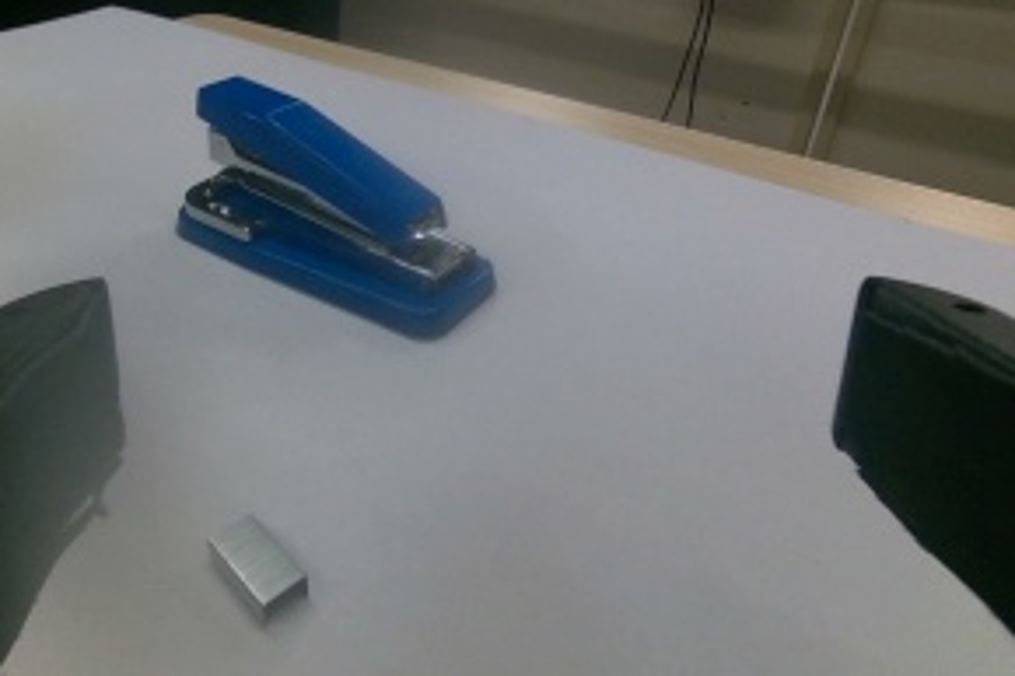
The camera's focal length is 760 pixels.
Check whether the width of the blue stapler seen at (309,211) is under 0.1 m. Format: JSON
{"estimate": true}
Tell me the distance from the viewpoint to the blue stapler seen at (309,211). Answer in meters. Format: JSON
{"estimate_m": 0.293}
